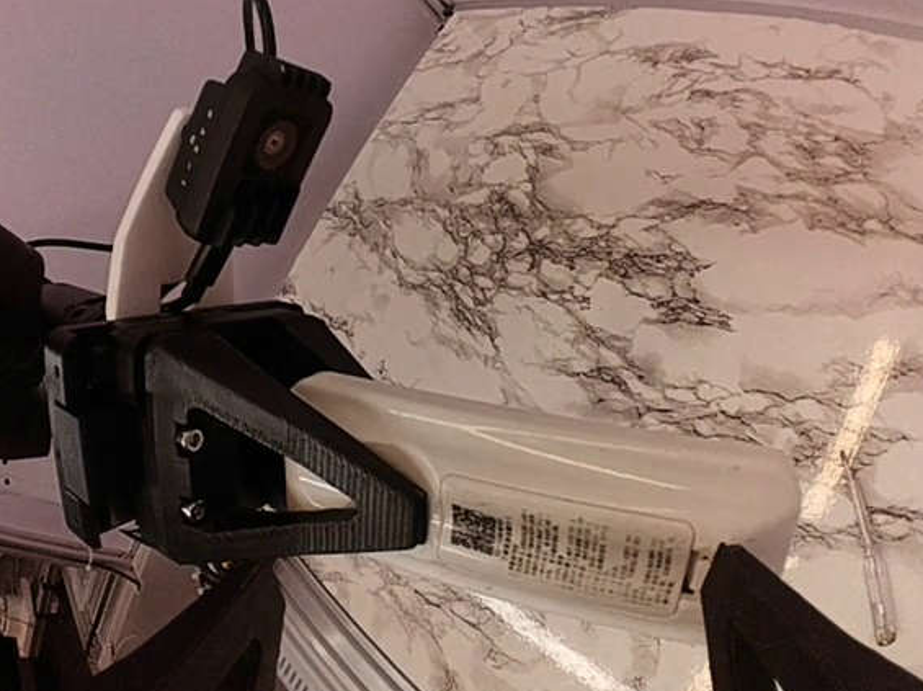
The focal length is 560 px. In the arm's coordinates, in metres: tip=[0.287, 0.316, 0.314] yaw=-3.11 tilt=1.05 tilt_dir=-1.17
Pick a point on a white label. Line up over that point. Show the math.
White label: at (567, 536)
Spot straight below the gripper: (551, 584)
Gap right in the picture ≈ 0.006 m
Gap up in the picture ≈ 0.010 m
Picture right, in the arm's axes = (cos(yaw), sin(yaw)) = (cos(-3.11), sin(-3.11)) = (-1.000, -0.032)
Picture up, in the arm's axes = (-sin(yaw), cos(yaw)) = (0.032, -1.000)
Move = gap right × picture right + gap up × picture up = 0.006 × (-1.000, -0.032) + 0.010 × (0.032, -1.000) = (-0.006, -0.010) m
Goal = tip + move = (0.287, 0.316) + (-0.006, -0.010) = (0.281, 0.306) m
Length of the move = √((-0.006)² + (-0.010)²) = 0.012 m
Lined up to begin with (within 0.02 m)? 0.012 < 0.02, so yes
